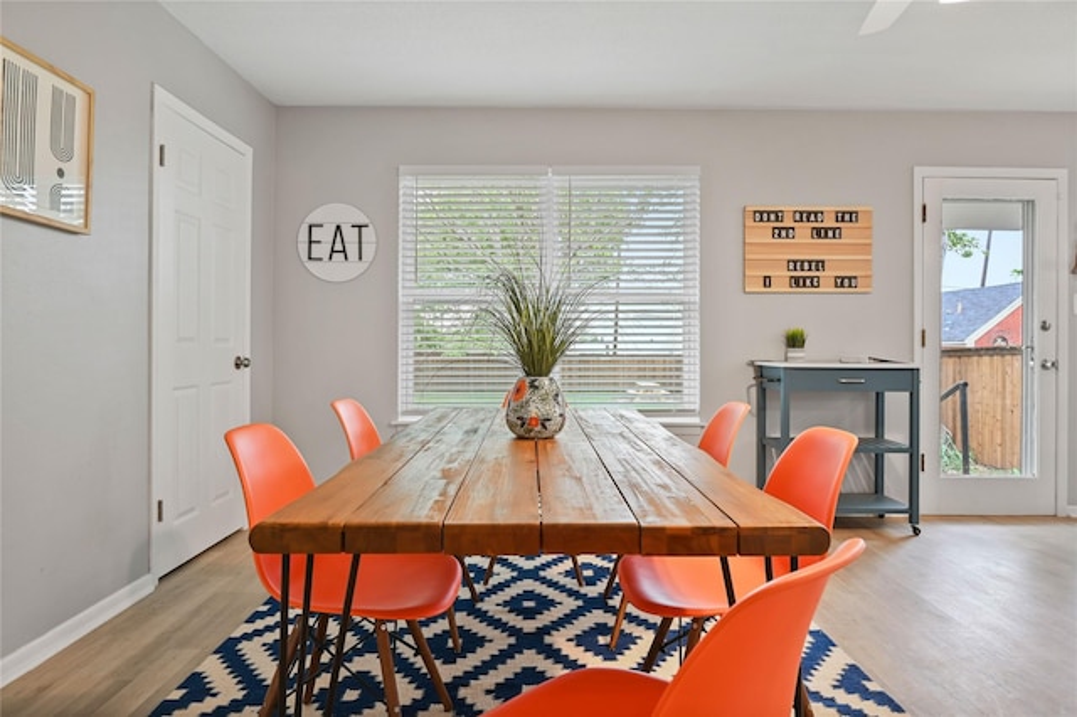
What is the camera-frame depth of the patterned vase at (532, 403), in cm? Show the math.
Edge pixels: (535, 376), (535, 439)
Physical size across the line of sight ≈ 18.7 cm
Size in the image = 439 - 376 = 63 px
Focal length ≈ 660 px
Depth = focal length · physical size / size in the image = 660 · 18.7 / 63 = 195.9 cm
